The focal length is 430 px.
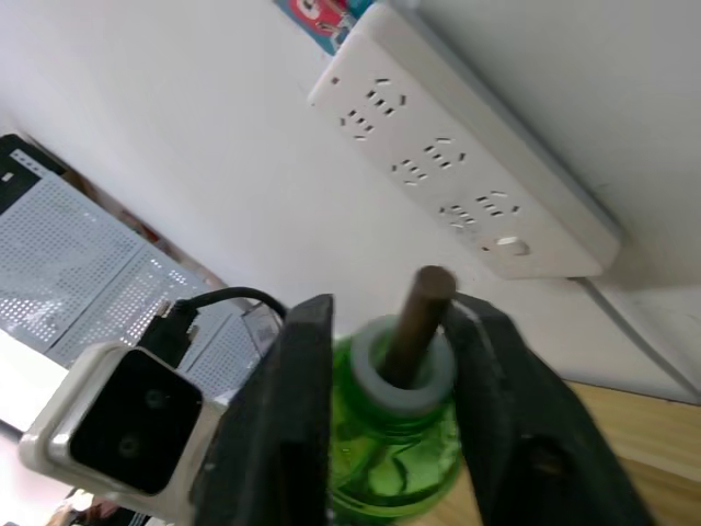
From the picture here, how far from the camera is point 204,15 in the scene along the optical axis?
318 millimetres

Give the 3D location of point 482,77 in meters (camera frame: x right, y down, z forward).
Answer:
(0.066, -0.092, 0.214)

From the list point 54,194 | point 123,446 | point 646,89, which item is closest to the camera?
point 123,446

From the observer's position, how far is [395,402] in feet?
0.28

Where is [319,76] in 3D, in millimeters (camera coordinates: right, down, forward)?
(-22, -128, 296)

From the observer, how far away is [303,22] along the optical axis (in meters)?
0.25

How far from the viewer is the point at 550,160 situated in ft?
0.68

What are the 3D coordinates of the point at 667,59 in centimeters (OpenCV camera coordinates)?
(12.1, -7.7, 16.2)

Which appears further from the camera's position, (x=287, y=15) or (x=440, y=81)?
(x=287, y=15)

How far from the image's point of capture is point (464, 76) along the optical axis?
0.19 m

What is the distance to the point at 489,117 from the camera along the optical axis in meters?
0.20

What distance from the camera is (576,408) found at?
66mm

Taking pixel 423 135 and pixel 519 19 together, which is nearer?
pixel 519 19

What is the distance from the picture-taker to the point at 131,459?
144mm

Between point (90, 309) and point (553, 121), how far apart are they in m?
1.43

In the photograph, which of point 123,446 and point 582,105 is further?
point 582,105

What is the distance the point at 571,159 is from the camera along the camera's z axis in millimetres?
223

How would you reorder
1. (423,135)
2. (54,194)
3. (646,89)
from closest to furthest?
(646,89)
(423,135)
(54,194)

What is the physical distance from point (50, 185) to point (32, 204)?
7.4cm

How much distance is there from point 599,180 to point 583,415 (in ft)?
0.64

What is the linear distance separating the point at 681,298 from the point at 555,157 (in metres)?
0.12

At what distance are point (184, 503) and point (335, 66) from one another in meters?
0.21

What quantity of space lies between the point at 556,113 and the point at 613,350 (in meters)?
0.24
